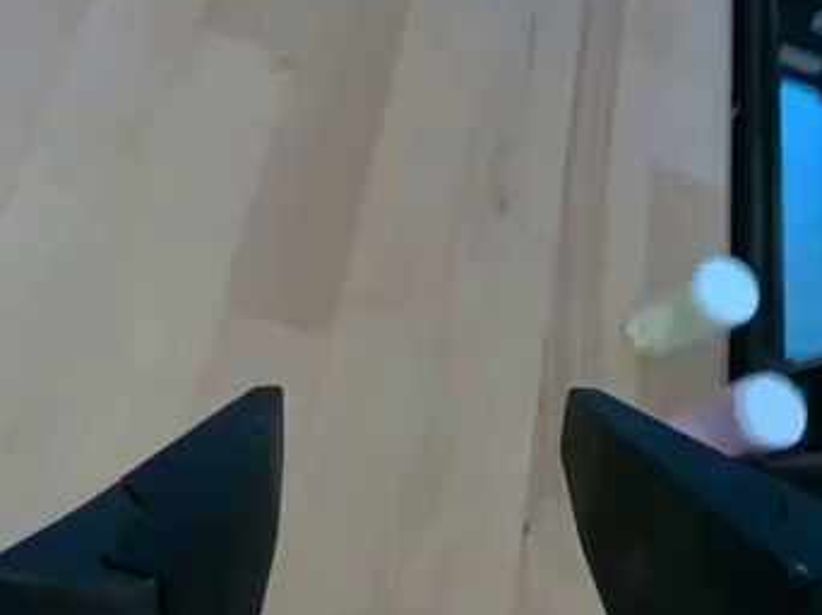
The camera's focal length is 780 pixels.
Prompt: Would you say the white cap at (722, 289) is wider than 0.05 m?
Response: no

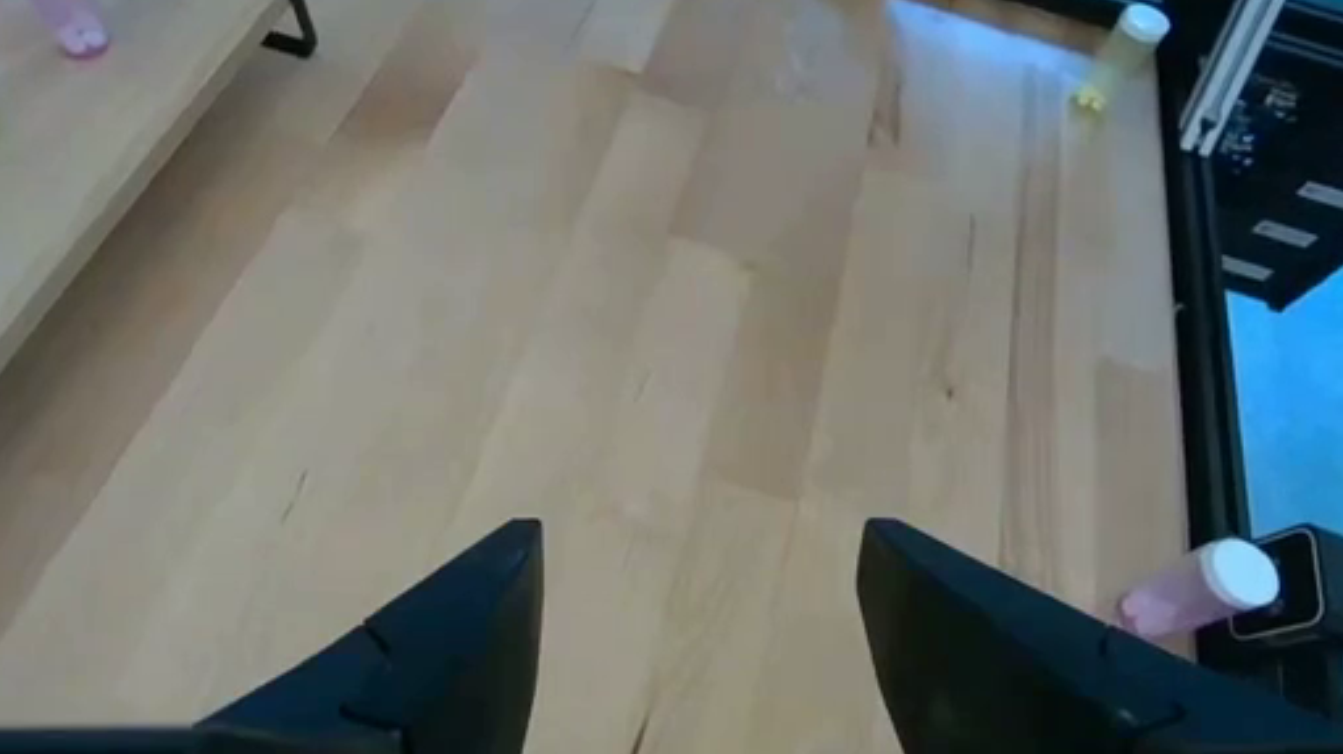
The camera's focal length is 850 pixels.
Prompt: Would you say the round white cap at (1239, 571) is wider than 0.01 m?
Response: yes

